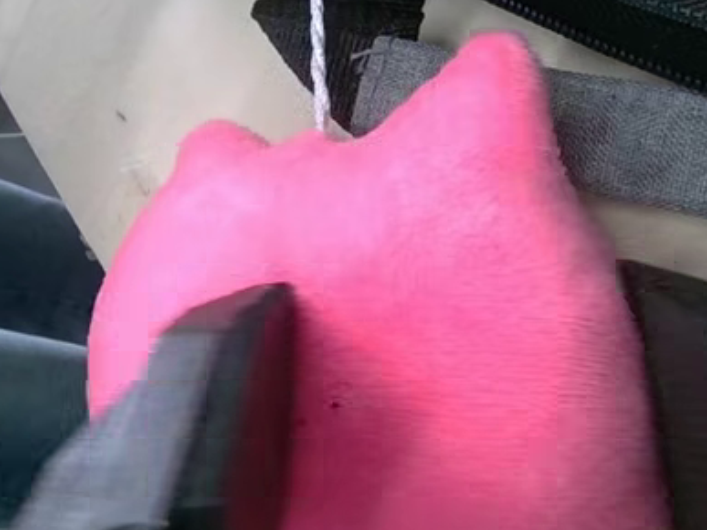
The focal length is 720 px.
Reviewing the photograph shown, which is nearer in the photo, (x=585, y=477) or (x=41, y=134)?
(x=585, y=477)

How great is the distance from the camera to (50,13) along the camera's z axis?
0.28 metres

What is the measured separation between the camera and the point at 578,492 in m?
0.08

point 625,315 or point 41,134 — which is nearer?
point 625,315

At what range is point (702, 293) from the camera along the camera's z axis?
81 millimetres

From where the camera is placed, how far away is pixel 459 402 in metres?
0.09

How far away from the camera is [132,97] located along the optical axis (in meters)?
0.23

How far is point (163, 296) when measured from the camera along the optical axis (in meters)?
0.11

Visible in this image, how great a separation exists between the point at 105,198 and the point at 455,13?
13.4 cm

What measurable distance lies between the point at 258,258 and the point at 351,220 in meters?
0.02

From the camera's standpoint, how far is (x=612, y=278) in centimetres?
9.1

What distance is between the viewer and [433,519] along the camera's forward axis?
0.279 ft

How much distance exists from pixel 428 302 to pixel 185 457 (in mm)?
39

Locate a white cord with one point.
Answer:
[316,17]

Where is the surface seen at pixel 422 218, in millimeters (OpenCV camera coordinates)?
(9, -6, 93)

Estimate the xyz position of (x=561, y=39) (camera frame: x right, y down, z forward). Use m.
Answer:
(0.038, -0.041, 0.127)

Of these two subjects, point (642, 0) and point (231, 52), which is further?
point (231, 52)

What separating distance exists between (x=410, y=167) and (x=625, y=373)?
0.127 ft
